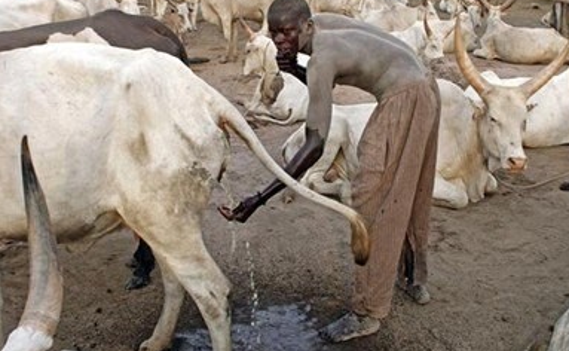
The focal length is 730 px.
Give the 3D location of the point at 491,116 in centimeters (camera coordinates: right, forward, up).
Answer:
(167, 580, 48)

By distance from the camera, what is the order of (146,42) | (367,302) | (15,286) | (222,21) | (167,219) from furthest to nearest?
(222,21), (146,42), (15,286), (367,302), (167,219)

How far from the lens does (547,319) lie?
14.5ft

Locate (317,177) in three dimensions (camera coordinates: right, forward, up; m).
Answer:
(0.29, 6.43, -0.02)

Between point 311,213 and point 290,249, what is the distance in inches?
28.2

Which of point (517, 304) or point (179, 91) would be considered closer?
point (179, 91)

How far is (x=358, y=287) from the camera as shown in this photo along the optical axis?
4253 millimetres

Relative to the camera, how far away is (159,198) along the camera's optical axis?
3.47 m

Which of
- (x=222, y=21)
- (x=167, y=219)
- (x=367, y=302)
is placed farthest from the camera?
(x=222, y=21)

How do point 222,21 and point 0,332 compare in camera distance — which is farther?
point 222,21

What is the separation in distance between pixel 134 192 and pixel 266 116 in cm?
587

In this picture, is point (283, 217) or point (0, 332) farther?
point (283, 217)

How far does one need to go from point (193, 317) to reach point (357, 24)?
205cm

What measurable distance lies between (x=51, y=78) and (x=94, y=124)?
0.30 m

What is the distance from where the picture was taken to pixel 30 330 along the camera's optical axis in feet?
7.84

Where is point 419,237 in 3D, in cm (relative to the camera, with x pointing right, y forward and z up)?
(86, 459, -39)

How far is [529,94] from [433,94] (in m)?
1.98

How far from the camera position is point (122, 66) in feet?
11.6

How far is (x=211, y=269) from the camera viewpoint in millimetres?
3638

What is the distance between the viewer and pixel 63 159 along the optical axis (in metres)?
3.48

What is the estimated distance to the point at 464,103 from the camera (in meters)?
6.26

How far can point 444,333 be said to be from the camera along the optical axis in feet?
14.2

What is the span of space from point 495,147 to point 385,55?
2164 mm
